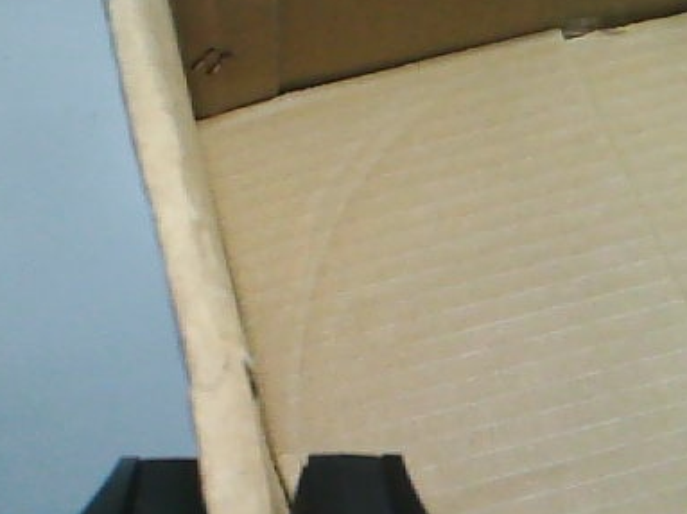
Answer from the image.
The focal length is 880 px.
Q1. Estimate the distance between the camera and pixel 619,129. [cm] A rough figure will do. Say it as you would aloud.
A1. thirty-four centimetres

Q2. Find out if pixel 277,85 is farther than 10 centimetres from the camera
A2. yes

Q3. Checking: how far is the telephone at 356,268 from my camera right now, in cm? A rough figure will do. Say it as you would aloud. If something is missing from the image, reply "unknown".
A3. unknown

Q4. Locate the big brown corrugated cardboard carton with one point. If something is missing from the image, reply "unknown".
A4. 553,323

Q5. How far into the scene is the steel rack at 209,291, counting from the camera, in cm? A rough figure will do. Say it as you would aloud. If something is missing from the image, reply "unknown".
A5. unknown

